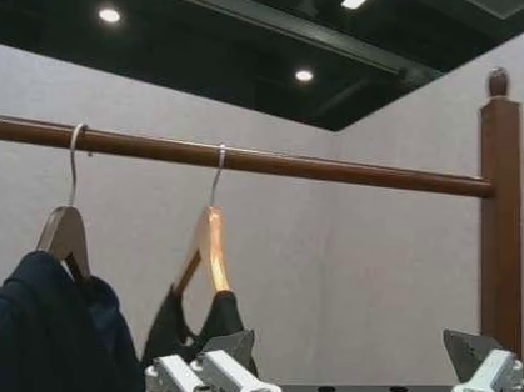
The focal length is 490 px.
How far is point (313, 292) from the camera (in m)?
2.515
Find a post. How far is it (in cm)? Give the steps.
Position in the image: (500, 115)
Edges: (480, 213), (520, 213)
Size in the image = 520 - 480 = 40 px
Actual size ≈ 4.4 cm
Distance from the camera = focal length * actual size / size in the image = 490 * 4.4 / 40 = 53.9 cm
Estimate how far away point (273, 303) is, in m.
2.399
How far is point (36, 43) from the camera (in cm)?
407.6
